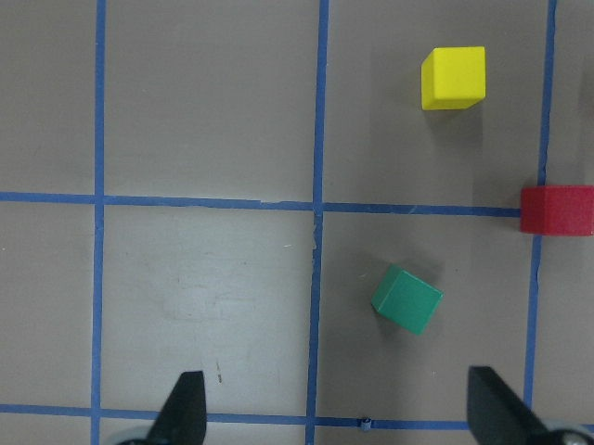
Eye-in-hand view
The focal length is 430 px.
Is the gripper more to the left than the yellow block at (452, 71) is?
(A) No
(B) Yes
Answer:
(B)
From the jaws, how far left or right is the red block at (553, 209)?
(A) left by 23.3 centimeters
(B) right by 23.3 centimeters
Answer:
(B)
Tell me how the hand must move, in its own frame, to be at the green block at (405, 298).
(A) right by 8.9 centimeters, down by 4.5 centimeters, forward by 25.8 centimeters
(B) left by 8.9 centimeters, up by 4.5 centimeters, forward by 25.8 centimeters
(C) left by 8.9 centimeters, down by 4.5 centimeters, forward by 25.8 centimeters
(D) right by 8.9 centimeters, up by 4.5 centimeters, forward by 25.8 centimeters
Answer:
(A)
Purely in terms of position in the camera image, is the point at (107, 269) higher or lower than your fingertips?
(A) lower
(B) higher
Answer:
(B)
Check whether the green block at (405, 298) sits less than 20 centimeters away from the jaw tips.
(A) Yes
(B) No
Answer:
(B)
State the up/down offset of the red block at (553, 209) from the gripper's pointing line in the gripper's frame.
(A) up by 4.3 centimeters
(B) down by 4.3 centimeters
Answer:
(A)
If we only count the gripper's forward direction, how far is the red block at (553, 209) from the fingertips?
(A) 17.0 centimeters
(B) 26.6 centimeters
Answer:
(B)
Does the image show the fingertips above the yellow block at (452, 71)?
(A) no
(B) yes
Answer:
(A)
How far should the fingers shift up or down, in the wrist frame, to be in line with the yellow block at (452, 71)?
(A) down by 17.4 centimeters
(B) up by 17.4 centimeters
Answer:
(B)
